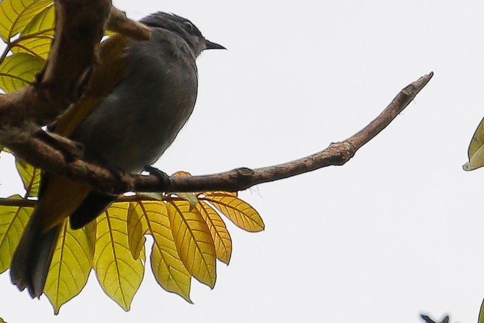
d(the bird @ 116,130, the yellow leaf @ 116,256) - 10.5 centimeters
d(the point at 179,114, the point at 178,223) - 12.0 centimeters
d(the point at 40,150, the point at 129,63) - 22.3 centimeters
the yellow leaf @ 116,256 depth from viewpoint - 55.6 centimeters
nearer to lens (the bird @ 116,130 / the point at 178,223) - the point at 178,223
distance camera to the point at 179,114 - 65.1 centimeters
